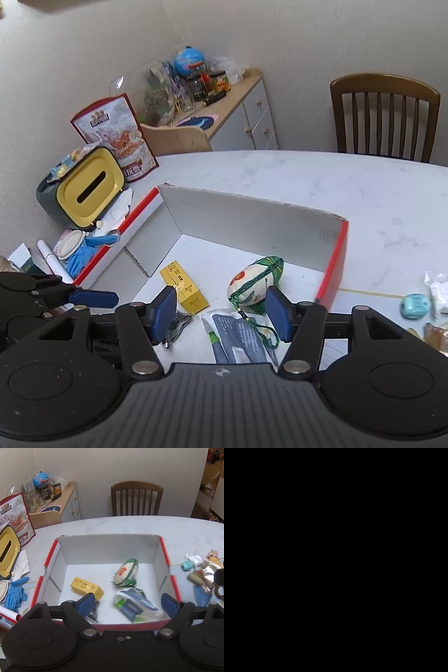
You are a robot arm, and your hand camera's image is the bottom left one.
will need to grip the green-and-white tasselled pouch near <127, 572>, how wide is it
5 centimetres
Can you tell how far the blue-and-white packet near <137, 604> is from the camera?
25 centimetres
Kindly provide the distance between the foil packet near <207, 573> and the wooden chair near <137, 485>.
92 centimetres
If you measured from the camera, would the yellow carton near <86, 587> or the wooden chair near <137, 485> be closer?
The yellow carton
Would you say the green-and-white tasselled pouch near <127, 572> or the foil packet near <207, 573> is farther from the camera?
The foil packet
